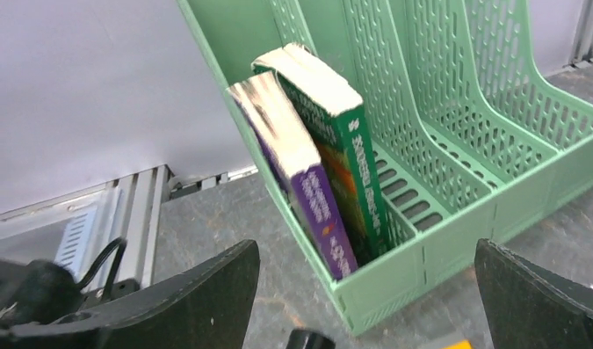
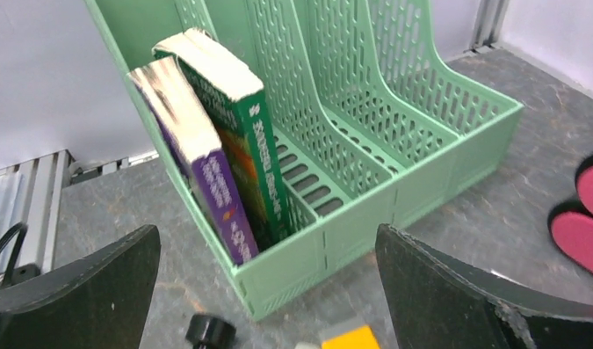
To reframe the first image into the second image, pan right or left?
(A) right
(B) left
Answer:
A
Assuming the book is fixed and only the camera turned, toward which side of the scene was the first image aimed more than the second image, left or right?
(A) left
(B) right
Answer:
A
